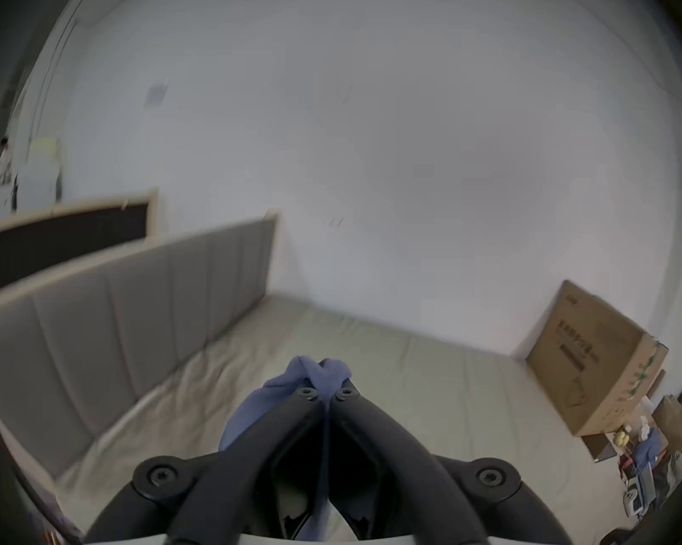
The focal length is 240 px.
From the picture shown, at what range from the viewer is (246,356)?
706 mm

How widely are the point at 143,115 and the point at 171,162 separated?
0.57 metres

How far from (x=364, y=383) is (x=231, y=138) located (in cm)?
124.9

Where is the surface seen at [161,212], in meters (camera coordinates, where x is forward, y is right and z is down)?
(1.188, -1.113, -0.376)

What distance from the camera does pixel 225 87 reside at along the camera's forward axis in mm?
930

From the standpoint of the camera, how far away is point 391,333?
1081mm

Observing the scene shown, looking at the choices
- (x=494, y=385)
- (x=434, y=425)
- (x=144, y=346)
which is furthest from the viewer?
(x=494, y=385)

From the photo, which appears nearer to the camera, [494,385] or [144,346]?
[144,346]

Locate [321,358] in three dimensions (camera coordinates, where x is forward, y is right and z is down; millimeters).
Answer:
(801, -66, 300)

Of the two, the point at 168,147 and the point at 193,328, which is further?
the point at 168,147

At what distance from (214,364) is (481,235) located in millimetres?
1152

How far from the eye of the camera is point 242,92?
930 mm

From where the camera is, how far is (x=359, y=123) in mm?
910

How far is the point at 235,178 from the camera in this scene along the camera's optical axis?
41.87 inches

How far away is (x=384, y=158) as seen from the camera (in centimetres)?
93.9

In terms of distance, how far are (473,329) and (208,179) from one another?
5.165 feet

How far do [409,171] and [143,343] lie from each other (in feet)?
3.56

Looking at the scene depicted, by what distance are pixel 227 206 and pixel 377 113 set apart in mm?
852

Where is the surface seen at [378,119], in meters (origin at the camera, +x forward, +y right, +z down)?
(0.892, 0.171, -0.657)

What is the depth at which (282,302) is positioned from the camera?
1123 millimetres

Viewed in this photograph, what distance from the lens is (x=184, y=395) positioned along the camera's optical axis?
47.7cm

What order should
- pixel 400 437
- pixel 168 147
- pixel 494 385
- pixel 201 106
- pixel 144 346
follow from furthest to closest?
pixel 168 147 → pixel 201 106 → pixel 494 385 → pixel 144 346 → pixel 400 437
